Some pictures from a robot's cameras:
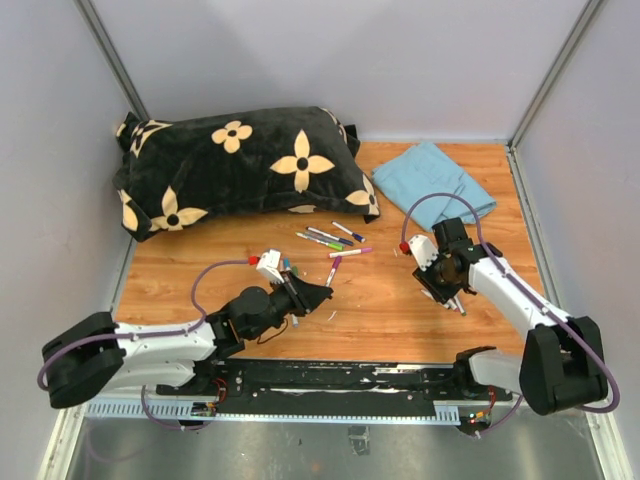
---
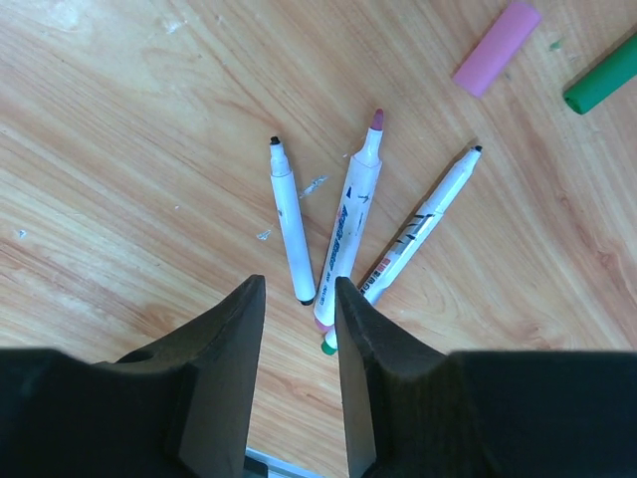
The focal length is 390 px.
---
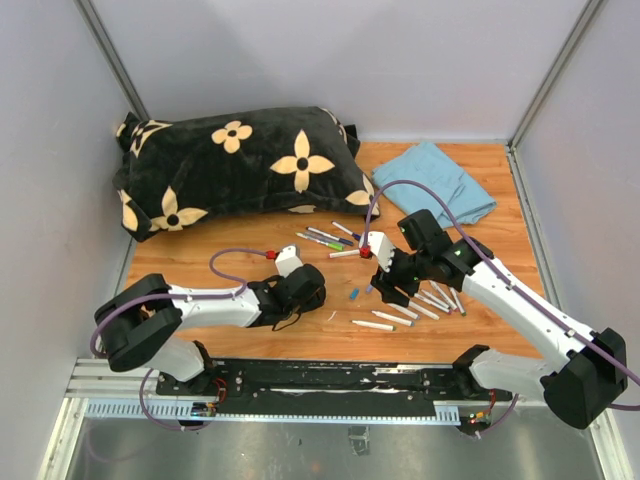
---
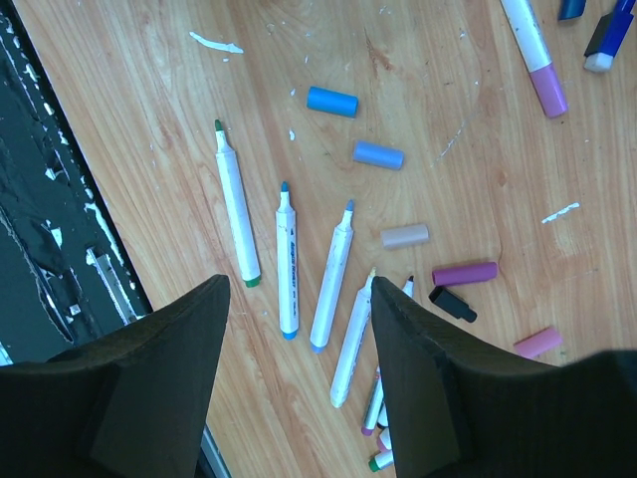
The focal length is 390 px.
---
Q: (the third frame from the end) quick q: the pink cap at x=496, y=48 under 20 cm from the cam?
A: yes
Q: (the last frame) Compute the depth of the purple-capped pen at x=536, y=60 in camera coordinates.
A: 22.7 cm
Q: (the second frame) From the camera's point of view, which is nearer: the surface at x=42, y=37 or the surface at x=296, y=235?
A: the surface at x=42, y=37
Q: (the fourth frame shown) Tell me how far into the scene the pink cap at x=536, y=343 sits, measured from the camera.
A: 27.6 cm
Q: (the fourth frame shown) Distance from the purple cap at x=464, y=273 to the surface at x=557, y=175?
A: 8.8 cm
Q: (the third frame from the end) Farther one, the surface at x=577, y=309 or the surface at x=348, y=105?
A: the surface at x=577, y=309
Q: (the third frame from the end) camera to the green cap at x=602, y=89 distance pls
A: 14.1 cm
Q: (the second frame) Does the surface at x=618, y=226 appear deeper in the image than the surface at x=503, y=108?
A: yes
